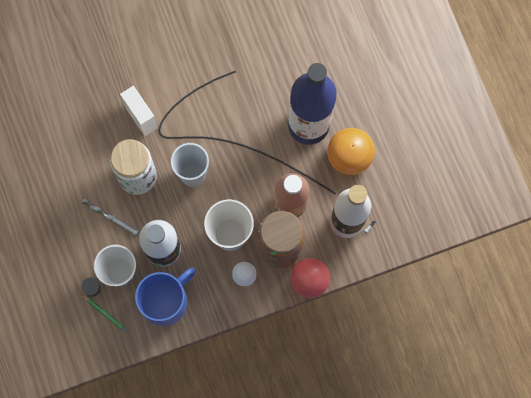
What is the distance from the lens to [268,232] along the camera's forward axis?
1.904 metres

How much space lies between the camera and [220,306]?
2.029m

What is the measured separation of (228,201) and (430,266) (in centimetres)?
92.5

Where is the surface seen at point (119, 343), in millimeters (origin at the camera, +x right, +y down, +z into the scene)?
(-255, 252, 2014)

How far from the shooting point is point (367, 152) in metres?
2.017

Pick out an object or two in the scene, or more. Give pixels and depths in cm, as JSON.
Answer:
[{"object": "pencil", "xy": [105, 314], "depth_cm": 201.7}, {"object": "bottle", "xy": [350, 211], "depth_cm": 189.2}]

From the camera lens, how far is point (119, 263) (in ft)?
6.691

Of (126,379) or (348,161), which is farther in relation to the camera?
(126,379)

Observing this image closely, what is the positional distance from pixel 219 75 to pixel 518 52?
40.93 inches

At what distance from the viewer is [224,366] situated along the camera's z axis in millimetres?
2699

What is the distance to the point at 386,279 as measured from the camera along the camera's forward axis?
2.744 meters

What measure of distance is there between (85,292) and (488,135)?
2.533ft

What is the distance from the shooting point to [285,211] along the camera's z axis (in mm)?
2000

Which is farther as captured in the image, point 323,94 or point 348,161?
point 348,161

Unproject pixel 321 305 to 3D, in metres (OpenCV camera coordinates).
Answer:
(0.132, 0.251, 2.730)

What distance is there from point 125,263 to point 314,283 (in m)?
0.337

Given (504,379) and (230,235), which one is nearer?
(230,235)

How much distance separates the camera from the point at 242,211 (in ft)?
6.526
